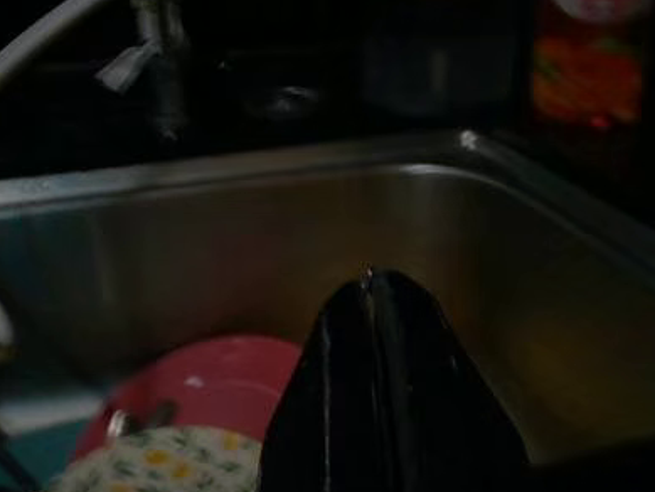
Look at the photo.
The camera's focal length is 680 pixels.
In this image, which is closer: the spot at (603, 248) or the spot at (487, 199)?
The spot at (603, 248)
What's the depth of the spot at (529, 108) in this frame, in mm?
574 mm
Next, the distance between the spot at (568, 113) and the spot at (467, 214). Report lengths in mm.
115 mm
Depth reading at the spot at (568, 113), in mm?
550 mm
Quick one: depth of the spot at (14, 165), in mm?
533 mm
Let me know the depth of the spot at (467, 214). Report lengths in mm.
564 mm
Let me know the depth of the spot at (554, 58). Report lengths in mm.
538 mm
